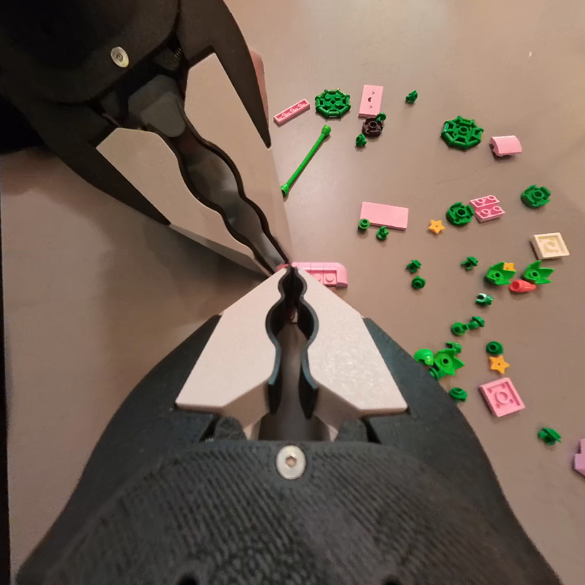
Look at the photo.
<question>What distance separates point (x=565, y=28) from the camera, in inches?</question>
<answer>~8.6 in</answer>
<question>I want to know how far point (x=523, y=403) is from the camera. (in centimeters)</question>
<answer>~13.2 cm</answer>
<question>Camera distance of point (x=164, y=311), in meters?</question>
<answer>~0.160 m</answer>
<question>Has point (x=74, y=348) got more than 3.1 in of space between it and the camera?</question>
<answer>yes</answer>
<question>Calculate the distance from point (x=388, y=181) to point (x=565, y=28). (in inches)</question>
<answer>~9.2 in</answer>
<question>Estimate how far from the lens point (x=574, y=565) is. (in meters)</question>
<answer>~0.116 m</answer>
